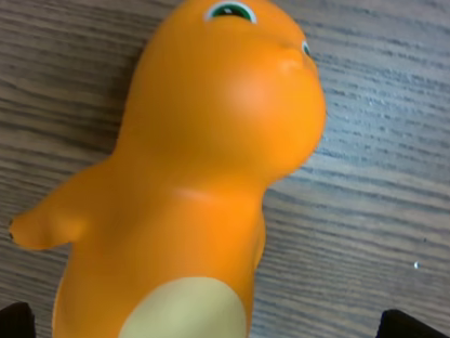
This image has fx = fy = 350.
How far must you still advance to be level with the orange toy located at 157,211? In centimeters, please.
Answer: 1.6 cm
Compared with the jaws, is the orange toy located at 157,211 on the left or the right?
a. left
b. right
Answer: a
